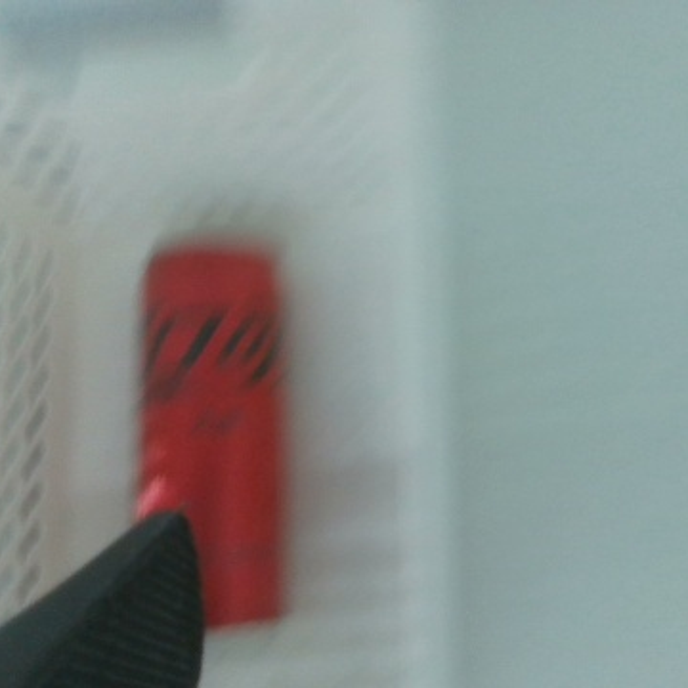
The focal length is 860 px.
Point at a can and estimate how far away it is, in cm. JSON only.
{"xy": [216, 450], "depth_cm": 28.6}
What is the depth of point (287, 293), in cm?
37.8
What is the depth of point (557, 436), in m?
0.37
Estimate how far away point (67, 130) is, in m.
0.32
